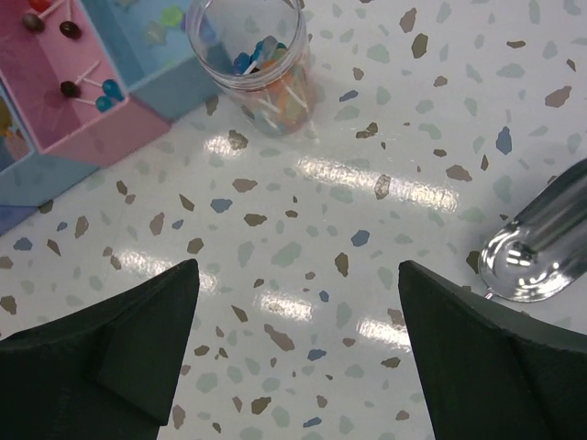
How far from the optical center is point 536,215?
0.272m

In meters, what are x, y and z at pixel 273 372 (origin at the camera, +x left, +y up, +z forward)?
(0.023, -0.124, 0.305)

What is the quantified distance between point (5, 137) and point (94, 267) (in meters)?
0.143

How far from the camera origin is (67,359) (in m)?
0.066

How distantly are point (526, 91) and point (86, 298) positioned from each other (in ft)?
1.351

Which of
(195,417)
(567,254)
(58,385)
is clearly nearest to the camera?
(58,385)

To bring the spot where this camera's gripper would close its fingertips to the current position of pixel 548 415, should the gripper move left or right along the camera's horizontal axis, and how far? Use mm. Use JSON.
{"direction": "right", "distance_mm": 44}

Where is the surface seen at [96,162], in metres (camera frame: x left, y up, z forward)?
(0.173, 0.054, 0.304)

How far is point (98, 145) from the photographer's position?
0.282 metres

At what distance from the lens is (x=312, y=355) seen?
30.2 cm

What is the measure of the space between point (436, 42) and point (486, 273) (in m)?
0.191

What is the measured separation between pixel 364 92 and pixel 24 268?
1.123 ft

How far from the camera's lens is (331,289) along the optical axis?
0.300 m

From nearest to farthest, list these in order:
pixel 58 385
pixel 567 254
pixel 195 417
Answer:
pixel 58 385 < pixel 567 254 < pixel 195 417

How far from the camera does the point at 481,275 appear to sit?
0.287 metres

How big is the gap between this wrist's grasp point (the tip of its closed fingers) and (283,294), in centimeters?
16.0

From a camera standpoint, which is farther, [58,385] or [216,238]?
[216,238]

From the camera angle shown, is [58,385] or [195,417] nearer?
[58,385]

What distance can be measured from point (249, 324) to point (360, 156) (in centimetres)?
17.0

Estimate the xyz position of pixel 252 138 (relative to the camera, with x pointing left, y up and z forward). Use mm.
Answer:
(41, 74, 307)

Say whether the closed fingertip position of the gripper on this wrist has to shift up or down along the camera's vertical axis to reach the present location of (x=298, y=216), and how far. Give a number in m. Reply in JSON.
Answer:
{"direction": "up", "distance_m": 0.025}

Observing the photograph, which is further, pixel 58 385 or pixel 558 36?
pixel 558 36

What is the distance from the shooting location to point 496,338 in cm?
7.6

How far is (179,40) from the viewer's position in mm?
312

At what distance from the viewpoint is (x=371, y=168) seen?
0.297 m

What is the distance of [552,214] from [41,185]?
1.332 ft

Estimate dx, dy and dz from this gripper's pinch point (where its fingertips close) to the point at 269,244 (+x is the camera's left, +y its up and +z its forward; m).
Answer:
(0.025, 0.002, 0.156)
